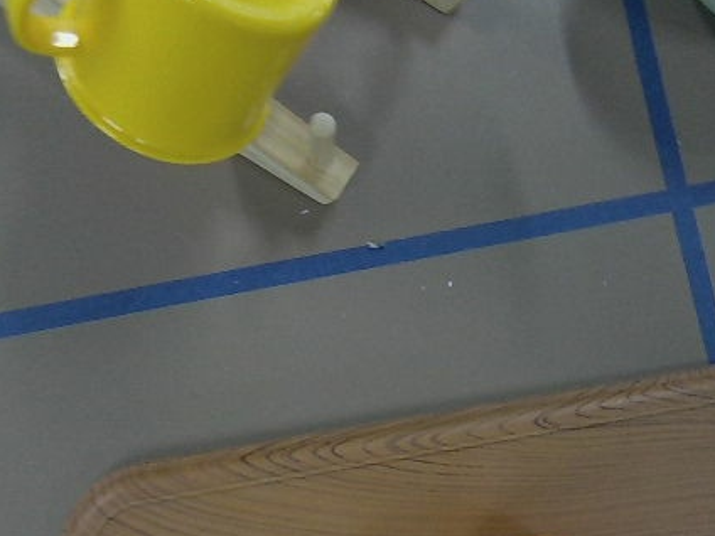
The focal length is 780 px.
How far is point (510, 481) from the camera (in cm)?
30.8
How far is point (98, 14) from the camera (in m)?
0.232
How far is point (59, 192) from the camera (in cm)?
31.4
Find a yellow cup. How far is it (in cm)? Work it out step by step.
Position in the image: (182, 32)
Edges: (19, 42), (306, 42)
Apparent size = 306 − 19 = 287 px
Real size ≈ 8.6 cm
Depth = focal length × real size ÷ apparent size = 780 × 8.6 ÷ 287 = 23.4 cm
